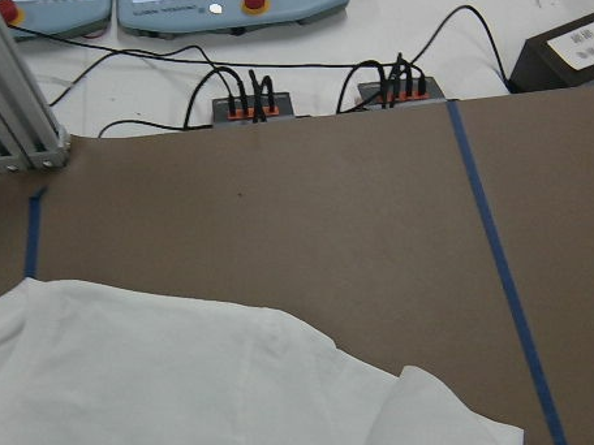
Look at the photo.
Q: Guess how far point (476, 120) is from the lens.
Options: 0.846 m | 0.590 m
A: 0.590 m
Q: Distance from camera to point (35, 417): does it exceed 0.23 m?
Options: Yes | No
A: Yes
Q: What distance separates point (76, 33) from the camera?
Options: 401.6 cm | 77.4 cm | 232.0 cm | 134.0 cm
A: 77.4 cm
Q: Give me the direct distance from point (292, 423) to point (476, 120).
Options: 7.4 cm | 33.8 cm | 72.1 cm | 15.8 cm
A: 33.8 cm
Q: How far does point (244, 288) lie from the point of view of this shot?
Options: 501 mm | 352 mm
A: 501 mm
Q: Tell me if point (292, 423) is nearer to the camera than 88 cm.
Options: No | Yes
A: Yes
